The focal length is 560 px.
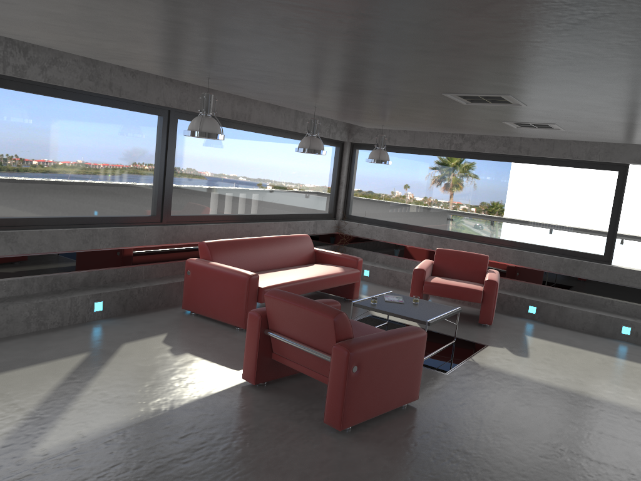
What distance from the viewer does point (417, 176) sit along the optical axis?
994 cm

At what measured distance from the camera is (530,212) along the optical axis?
8.90 m

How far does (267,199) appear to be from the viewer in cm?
900

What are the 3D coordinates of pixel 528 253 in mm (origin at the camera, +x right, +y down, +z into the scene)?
(3285, 212, 8761)

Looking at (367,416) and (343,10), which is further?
(367,416)

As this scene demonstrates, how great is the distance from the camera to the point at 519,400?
5.13 meters

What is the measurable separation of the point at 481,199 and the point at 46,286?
6677mm

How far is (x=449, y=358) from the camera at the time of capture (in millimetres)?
6129

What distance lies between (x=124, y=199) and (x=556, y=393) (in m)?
5.24

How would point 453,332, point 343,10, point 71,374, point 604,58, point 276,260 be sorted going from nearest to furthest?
point 343,10 < point 604,58 < point 71,374 < point 453,332 < point 276,260

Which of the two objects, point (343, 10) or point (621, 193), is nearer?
point (343, 10)

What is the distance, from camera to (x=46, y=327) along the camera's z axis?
18.5 ft

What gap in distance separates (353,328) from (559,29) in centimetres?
318

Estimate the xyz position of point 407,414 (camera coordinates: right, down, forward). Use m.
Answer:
(0.71, 1.43, 4.56)

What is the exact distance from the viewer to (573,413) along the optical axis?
4969 millimetres

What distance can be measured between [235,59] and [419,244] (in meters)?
6.29

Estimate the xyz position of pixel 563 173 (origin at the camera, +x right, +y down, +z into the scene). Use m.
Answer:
(3.76, -1.04, 8.60)

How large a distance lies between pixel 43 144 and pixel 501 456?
522cm

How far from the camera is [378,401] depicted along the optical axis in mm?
4305

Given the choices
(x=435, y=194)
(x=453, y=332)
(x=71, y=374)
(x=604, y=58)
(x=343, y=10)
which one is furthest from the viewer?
(x=435, y=194)

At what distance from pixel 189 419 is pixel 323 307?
4.18 feet

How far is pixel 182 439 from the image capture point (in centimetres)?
376

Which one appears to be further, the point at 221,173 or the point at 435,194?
the point at 435,194
